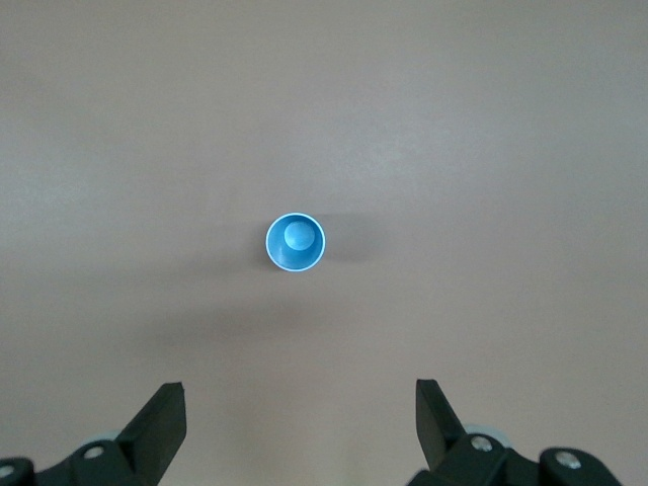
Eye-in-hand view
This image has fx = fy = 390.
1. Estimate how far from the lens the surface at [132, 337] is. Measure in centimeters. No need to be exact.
64 cm
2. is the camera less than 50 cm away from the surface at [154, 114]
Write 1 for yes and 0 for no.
0
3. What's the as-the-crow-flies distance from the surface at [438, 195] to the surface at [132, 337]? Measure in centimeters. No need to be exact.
55 cm
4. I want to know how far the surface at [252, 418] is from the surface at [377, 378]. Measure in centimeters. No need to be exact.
22 cm
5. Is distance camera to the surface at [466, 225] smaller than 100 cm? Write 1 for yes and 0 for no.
1
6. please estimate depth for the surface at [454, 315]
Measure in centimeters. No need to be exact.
64 cm
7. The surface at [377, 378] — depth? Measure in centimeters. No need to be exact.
65 cm
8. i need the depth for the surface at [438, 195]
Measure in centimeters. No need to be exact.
61 cm
